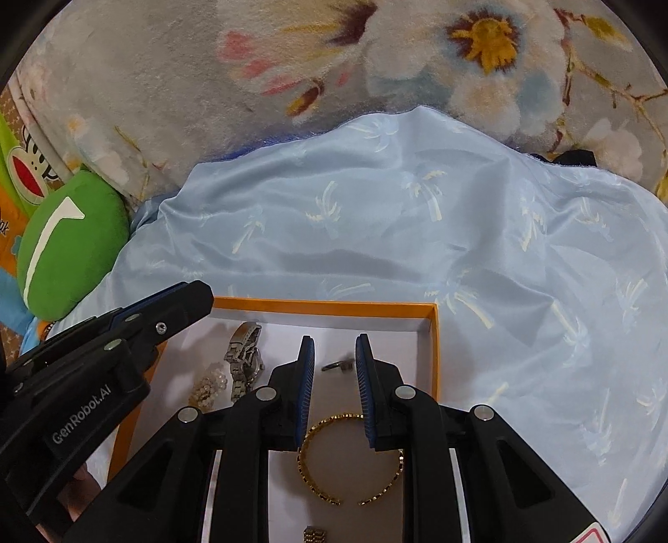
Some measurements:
### Less than 17 in between the lens and the surface at (280, 339)?
[A] No [B] Yes
B

### Which has the larger distance to the camera, the surface at (174, 207) or the surface at (420, 135)?
[A] the surface at (174, 207) [B] the surface at (420, 135)
A

### Is the surface at (385, 160) nearer than 5 in to the camera or not?
[A] No [B] Yes
A

### How far off is the surface at (223, 377) from whoever took this picture?
[A] 7 in [B] 10 in [C] 3 in [D] 4 in
A

### Give me the direct distance from the surface at (174, 207) to the surface at (420, 135).
[A] 23 in [B] 13 in
B

### the depth at the surface at (349, 327)?
[A] 3 in [B] 7 in
B

### What's the depth of the surface at (406, 148) in this frame?
[A] 18 in [B] 8 in
B

### What is the true 3D distance from the surface at (385, 160) to the surface at (280, 339)?
[A] 2 in [B] 7 in [C] 4 in [D] 3 in
B

